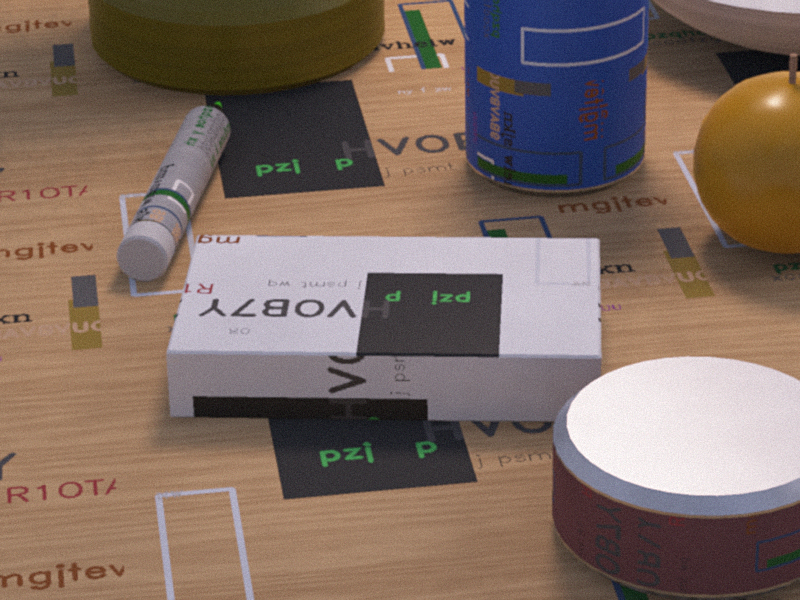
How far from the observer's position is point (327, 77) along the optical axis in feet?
3.604

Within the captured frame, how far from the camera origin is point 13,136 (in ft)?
3.472

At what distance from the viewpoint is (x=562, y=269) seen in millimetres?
903

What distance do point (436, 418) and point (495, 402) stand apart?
0.019 m

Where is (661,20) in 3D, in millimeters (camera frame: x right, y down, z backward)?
(108, -115, -1147)

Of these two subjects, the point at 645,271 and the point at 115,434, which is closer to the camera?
the point at 115,434

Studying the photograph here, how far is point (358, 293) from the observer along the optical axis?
2.922ft

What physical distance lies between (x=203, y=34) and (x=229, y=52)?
0.012m

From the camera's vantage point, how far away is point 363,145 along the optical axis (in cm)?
104.5

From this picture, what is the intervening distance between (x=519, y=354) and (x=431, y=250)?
0.075 m

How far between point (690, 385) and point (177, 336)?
0.538 feet

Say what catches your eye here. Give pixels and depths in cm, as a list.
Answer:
- marker [174, 194]: 97.3 cm
- can [682, 478]: 76.9 cm

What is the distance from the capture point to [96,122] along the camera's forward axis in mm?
1068

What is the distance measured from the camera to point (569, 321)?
0.872m

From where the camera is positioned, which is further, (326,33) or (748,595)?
(326,33)

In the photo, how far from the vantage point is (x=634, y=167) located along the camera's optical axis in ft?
3.314

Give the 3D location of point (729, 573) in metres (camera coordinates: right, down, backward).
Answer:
(0.091, 0.076, -0.769)

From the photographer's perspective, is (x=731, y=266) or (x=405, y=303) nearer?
(x=405, y=303)
